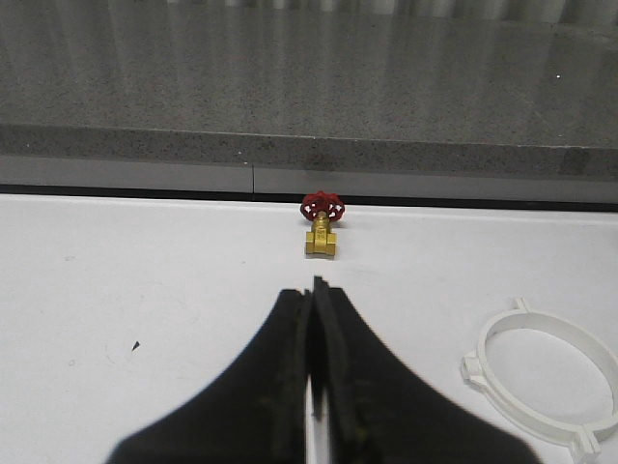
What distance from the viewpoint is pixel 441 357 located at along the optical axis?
42.6 centimetres

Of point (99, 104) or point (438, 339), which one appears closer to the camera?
point (438, 339)

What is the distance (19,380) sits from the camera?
39.0 cm

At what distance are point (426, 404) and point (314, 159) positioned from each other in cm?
50.8

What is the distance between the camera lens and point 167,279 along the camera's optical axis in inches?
19.30

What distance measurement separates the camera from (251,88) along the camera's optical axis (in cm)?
67.0

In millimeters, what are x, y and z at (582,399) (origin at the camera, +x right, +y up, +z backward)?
(227, -157, -396)

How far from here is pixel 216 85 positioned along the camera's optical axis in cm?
67.1

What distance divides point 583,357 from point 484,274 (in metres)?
0.12

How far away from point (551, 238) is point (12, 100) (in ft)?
2.24

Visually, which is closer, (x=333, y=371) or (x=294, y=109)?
(x=333, y=371)

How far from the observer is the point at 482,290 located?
49.5cm

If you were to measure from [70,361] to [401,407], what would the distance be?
0.41m

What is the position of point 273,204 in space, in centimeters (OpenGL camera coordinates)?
(-4.6, 0.8, -60.7)

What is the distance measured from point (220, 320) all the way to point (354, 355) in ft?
1.26

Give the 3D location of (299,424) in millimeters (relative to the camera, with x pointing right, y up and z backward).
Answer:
(-1, -30, -67)

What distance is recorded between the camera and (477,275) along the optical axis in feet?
1.68

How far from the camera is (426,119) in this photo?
60.4 cm

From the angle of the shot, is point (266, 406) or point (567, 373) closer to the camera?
point (266, 406)

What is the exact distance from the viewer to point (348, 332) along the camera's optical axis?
0.10 m

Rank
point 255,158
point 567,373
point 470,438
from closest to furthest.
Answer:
point 470,438
point 567,373
point 255,158

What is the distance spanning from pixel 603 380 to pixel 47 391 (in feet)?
1.52

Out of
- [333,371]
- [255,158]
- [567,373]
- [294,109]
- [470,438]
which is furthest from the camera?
[294,109]
